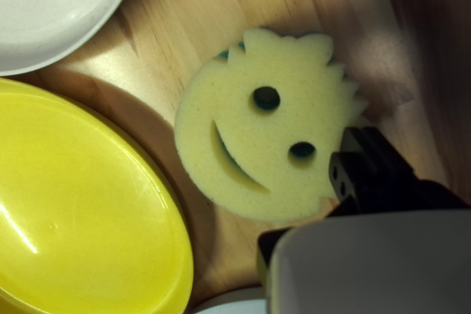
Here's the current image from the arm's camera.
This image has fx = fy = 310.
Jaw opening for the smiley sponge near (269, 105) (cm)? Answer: 8.1 cm
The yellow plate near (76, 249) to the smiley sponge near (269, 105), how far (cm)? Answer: 20.7 cm
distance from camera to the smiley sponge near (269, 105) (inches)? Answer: 6.3 in
